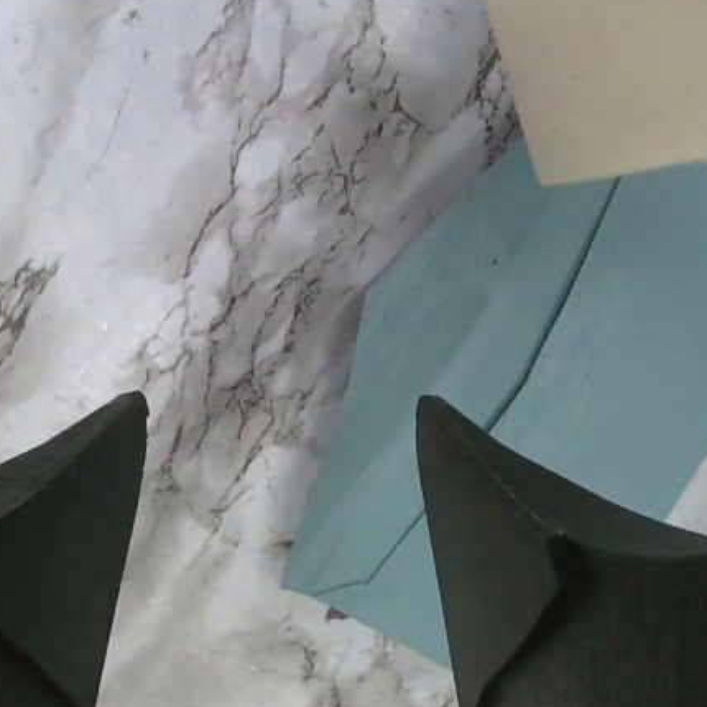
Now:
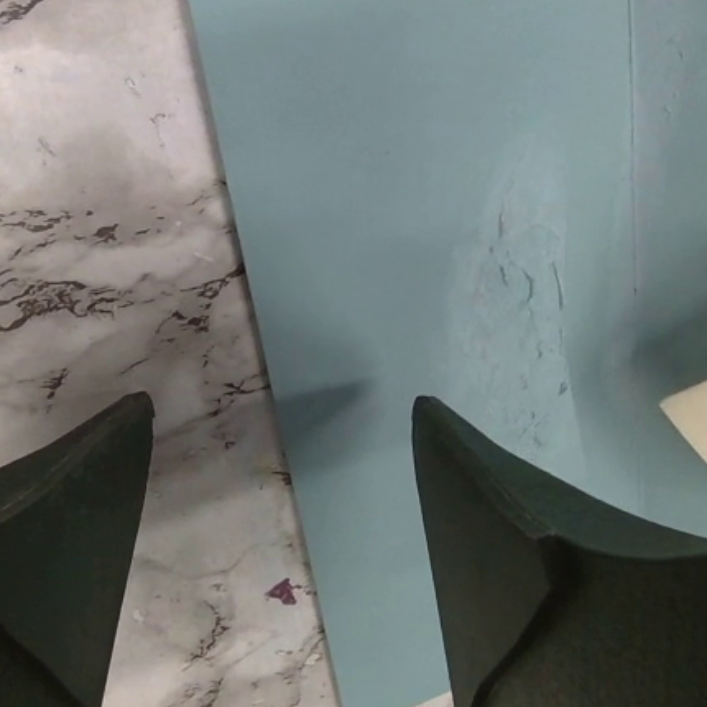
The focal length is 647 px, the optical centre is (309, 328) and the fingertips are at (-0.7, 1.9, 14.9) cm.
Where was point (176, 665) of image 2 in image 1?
[298, 688]
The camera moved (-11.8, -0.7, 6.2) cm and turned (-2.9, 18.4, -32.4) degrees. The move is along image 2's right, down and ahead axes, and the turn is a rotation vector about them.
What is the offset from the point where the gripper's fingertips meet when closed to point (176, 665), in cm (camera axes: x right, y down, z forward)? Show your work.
Match in image 1: (298, 688)
Lens distortion: small
Without the rotation = (298, 688) rotated by (2.9, -18.4, 32.4) degrees = (-109, 557)
Shift in x = -109 − 176 = -285 px
Pixels from centre = -109 − 309 = -418 px
Depth = (focal length × move right − pixels from centre × move ahead) / shift = (647 × (-11.8) − (-418) × 6.2) / (-285) = (-7634.6 − (-2591.6)) / (-285) = -5043 / (-285) = 17.7 cm
Right of the camera = (x − centre x) × depth / focal length = (176 − 309) × 17.7 / 647 = -3.6 cm
Down from the camera = (y − centre y) × depth / focal length = (665 − 328) × 17.7 / 647 = 9.2 cm
Offset = (right, down, depth) − fingertips = (-3.6, 9.2, 17.7) − (-0.7, 1.9, 14.9) = (-2.9, 7.3, 2.8) cm
Would closing now pinch that exact spot? no
